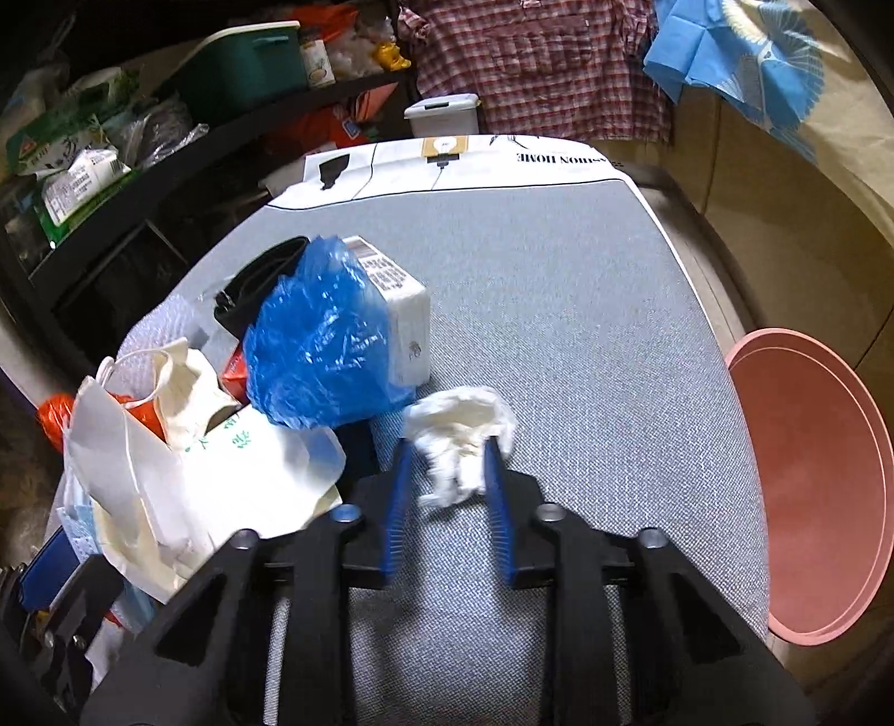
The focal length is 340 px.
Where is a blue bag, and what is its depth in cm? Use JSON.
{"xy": [314, 349], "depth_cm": 9.5}
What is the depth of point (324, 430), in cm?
13.9
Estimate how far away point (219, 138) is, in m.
0.29
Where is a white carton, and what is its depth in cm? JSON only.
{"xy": [408, 298], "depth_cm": 13.4}
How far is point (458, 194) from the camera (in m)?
0.31
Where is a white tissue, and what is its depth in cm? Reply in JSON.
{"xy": [451, 424], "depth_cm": 12.9}
